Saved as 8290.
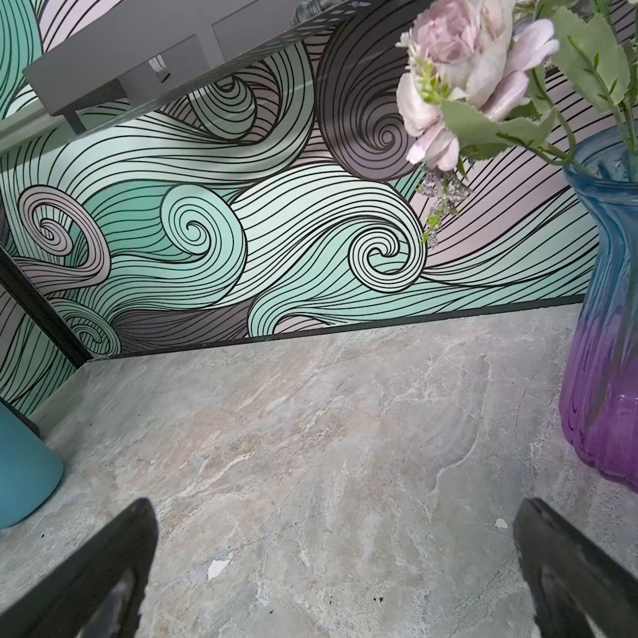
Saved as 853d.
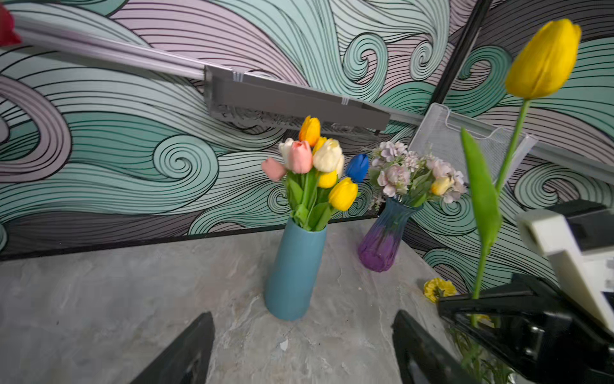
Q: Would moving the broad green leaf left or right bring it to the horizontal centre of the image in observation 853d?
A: Left.
